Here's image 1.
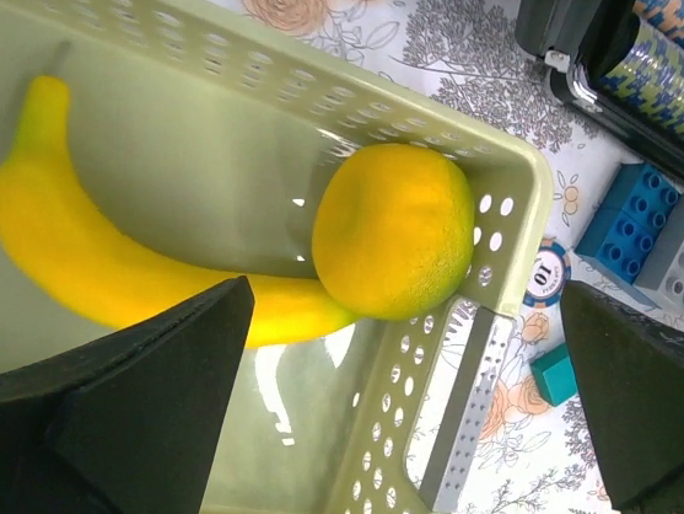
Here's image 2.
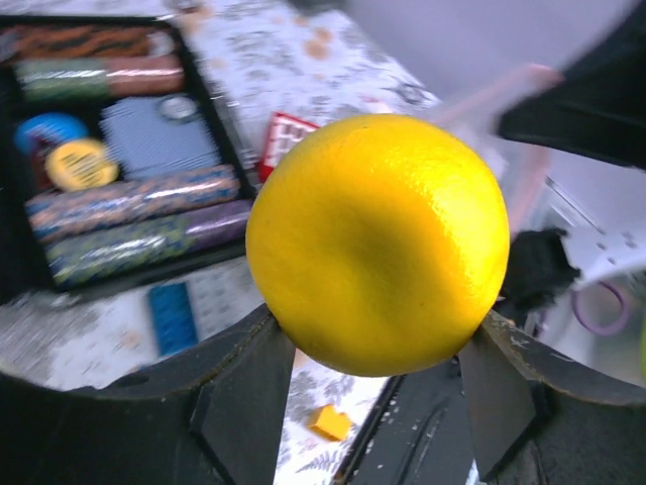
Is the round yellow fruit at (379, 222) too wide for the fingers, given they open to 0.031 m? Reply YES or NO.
YES
